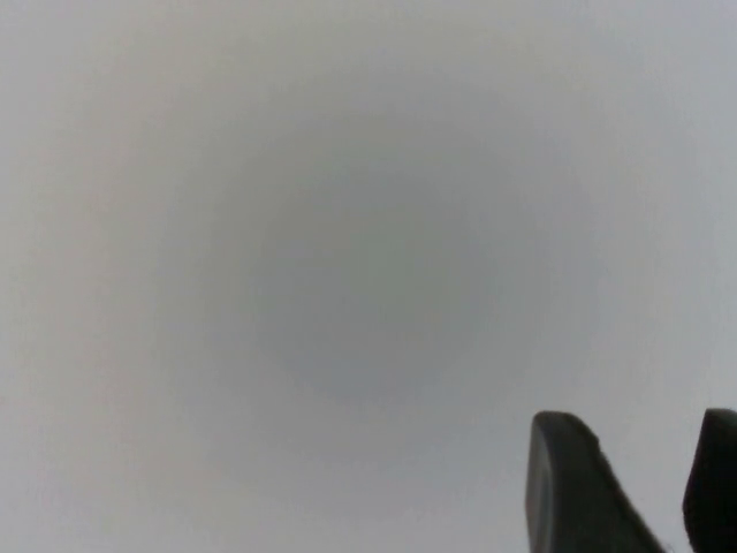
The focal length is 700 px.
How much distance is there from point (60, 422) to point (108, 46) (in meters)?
0.178

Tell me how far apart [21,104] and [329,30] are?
14.5 centimetres

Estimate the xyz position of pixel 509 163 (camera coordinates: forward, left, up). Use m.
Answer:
(0.360, -0.072, 0.063)

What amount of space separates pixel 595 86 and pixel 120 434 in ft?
0.964

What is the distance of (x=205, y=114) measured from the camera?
33.8 centimetres

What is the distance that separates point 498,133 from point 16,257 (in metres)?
0.242

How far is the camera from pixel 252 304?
1.166ft

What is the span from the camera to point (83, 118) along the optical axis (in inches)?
12.91

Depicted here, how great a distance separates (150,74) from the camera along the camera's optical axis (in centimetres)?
33.0

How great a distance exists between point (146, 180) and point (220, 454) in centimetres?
14.5

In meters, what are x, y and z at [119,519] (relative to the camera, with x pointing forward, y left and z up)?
(0.355, 0.126, -0.118)

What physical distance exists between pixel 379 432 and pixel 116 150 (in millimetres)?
196

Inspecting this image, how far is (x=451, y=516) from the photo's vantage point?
38.8cm

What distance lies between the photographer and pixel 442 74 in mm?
348

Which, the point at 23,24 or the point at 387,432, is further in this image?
the point at 387,432

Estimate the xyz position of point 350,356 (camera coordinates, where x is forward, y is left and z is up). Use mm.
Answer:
(375, 10, -38)

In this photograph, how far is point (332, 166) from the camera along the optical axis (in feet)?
1.148

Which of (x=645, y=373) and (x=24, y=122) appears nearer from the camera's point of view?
(x=24, y=122)

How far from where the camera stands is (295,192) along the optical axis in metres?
0.350

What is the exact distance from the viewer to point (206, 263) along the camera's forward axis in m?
0.349
